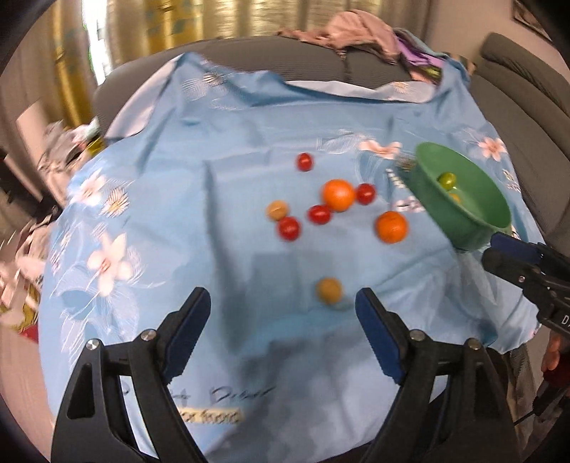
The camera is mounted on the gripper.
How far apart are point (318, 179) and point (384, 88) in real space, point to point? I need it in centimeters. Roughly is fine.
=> 47
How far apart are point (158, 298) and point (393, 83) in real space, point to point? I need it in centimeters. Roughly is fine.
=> 78
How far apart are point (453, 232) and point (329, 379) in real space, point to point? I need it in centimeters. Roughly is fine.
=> 24
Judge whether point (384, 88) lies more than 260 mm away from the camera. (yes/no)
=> yes
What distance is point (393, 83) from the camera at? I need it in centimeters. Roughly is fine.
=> 50
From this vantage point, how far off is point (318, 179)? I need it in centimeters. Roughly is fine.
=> 33
